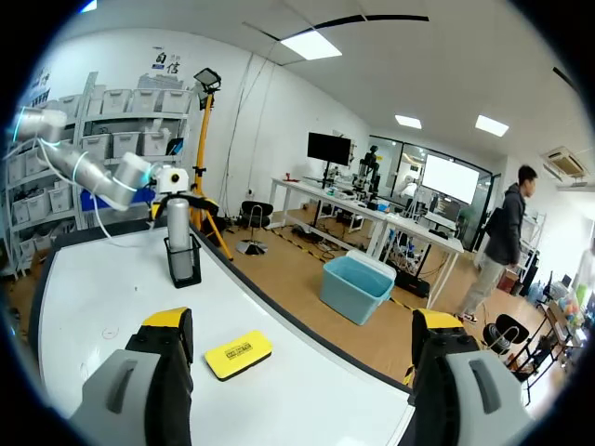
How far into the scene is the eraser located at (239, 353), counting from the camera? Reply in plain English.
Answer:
Depth: 0.25 meters.
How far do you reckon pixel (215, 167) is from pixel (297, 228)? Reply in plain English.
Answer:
roughly 1.56 meters
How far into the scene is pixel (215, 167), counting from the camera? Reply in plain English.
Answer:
It's about 2.40 meters away.
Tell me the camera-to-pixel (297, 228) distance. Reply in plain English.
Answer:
Around 3.11 meters.
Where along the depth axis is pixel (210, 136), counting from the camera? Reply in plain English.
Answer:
Estimated at 2.17 meters.
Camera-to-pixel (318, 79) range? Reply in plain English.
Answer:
It's roughly 2.89 meters from the lens.
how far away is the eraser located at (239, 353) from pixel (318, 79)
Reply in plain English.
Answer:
It comes to 3.99 meters.
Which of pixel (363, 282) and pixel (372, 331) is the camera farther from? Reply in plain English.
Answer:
Pixel (363, 282), it's more distant.
